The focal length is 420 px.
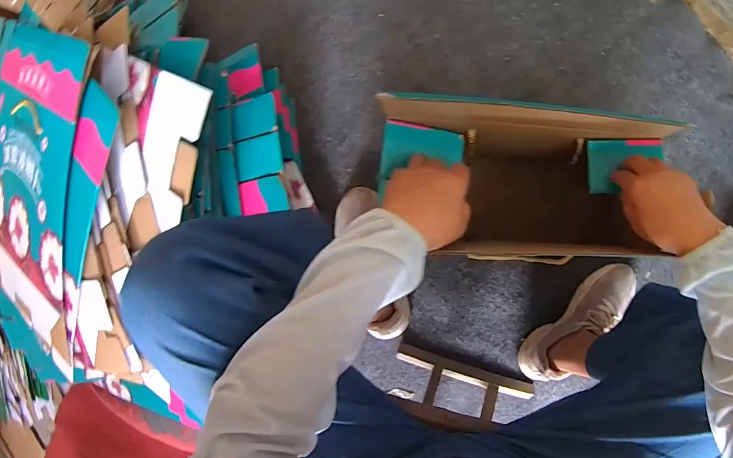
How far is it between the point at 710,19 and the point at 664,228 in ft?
2.105

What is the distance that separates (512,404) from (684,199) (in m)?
0.513

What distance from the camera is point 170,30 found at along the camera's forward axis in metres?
0.538

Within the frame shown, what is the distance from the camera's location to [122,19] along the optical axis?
0.445 m

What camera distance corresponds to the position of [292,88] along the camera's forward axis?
2.442ft

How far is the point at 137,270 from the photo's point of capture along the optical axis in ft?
1.012

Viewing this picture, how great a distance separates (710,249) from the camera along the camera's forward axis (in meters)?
0.255

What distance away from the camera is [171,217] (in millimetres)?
469

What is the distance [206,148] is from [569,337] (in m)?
0.624

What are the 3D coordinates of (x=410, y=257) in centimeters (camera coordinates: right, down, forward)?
(3.3, 2.2, 32.1)

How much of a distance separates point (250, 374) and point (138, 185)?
0.320 meters

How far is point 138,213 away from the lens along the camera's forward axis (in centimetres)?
48.5

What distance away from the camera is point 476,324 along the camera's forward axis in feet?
2.242

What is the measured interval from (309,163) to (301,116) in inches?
3.66

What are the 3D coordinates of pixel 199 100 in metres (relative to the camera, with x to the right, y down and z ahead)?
(-0.193, -0.134, 0.426)

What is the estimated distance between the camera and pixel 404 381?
710 millimetres

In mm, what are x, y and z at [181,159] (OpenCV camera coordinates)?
(-221, -73, 452)

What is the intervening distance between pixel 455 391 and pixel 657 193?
510 mm
